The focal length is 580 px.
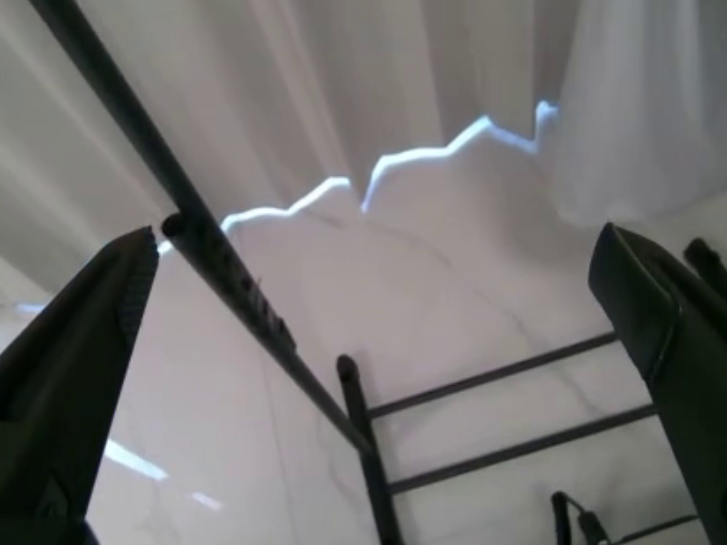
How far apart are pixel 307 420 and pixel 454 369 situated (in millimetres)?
303

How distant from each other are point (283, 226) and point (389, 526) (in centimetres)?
72.6

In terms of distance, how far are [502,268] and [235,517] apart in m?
0.718

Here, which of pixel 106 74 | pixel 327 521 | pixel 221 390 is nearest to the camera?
pixel 106 74

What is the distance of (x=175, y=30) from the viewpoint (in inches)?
38.54

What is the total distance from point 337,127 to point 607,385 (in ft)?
2.405

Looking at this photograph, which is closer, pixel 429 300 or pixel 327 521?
pixel 327 521

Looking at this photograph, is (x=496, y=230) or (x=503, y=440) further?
(x=496, y=230)

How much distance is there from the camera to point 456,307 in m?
1.193

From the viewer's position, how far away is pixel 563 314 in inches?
44.87

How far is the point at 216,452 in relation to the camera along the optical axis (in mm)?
1136

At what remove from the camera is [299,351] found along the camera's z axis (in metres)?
1.215

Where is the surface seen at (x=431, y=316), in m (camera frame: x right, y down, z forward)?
(0.138, 0.090, 1.194)

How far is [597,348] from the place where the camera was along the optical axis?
3.576 ft

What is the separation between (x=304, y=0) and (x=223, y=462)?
0.882 m

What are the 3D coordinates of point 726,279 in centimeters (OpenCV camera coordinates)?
(65.7, 1.2, 107.9)

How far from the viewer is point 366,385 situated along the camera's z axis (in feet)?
3.758

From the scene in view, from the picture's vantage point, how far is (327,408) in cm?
80.9

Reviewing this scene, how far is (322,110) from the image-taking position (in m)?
1.183

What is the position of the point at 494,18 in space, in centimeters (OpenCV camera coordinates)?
(25.6, -49.7, 112.5)

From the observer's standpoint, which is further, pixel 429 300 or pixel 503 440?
pixel 429 300

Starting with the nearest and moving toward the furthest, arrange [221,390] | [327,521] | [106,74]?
[106,74] → [327,521] → [221,390]

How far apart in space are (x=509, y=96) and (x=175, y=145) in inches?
28.99
